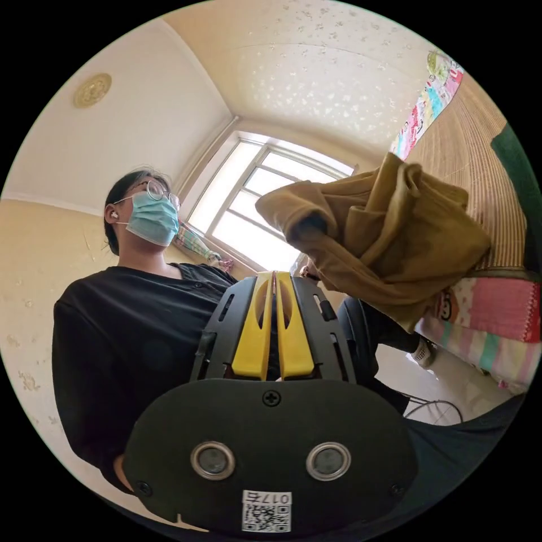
In terms of depth, which comes first from the camera: pixel (218,348) or pixel (195,172)? Answer in a sentence.
Pixel (218,348) is the nearer one.
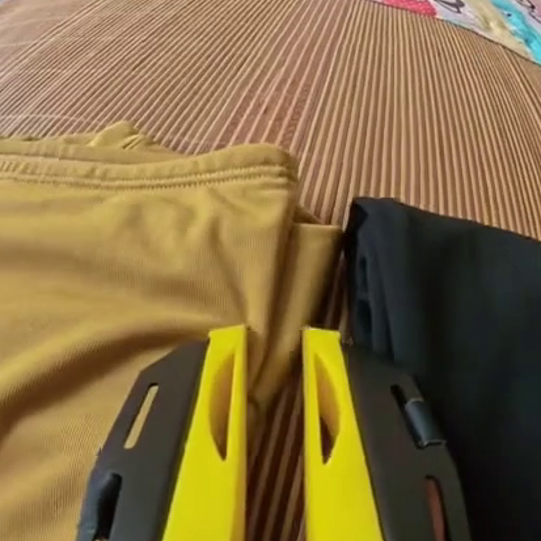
In terms of depth, which comes first from the camera: pixel (474,338) or pixel (144,502)? Answer in a sentence.
Pixel (144,502) is the nearer one.
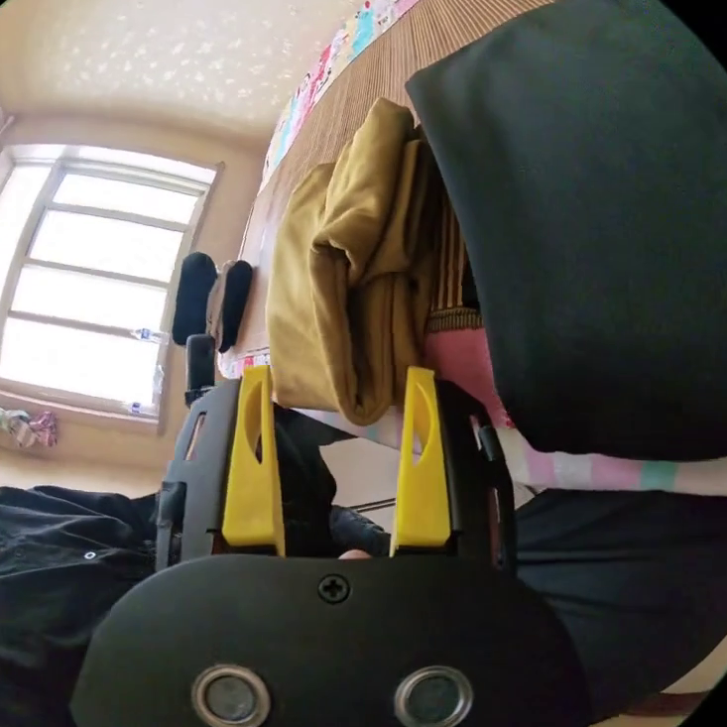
In terms of depth, which comes first from the camera: pixel (89,318) or pixel (582,405)? Answer in a sentence.
Pixel (582,405) is the nearer one.
